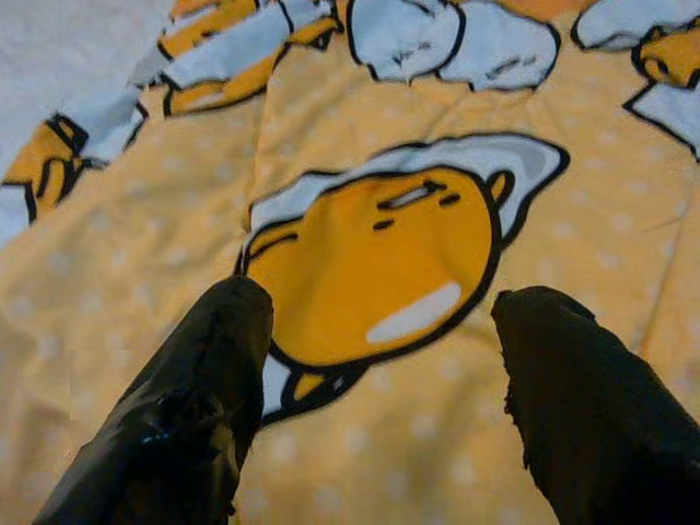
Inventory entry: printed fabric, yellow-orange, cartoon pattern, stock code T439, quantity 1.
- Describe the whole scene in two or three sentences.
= Two dark gripper fingers reach in from the bottom of the view over a yellow-orange printed fabric. The fabric shows a large cartoon egg with a sleepy face in the middle, and more cartoon figures in orange and white along the top. A plain pale surface is visible at the upper left.
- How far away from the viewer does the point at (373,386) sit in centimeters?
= 19.6
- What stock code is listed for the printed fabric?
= Stock code T439
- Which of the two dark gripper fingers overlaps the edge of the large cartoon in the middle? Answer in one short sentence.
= The left finger overlaps the edge of the cartoon.
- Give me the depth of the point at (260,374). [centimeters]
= 8.8
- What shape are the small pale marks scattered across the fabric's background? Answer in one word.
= Round
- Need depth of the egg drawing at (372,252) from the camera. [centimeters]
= 23.3
